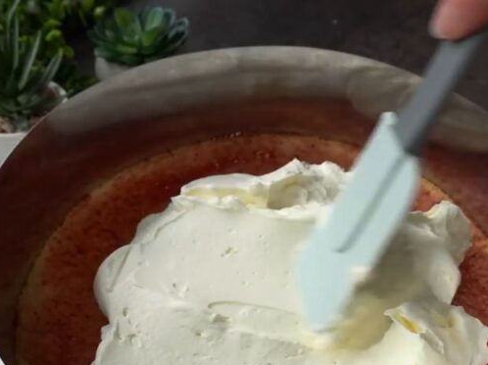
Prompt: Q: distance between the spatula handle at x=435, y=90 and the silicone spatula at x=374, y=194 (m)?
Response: 0.052 m or so.

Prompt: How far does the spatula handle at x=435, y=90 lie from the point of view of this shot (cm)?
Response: About 42.9 cm.

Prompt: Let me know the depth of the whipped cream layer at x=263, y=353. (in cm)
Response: Depth: 52.1 cm.

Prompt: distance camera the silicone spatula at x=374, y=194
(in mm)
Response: Around 461 mm.

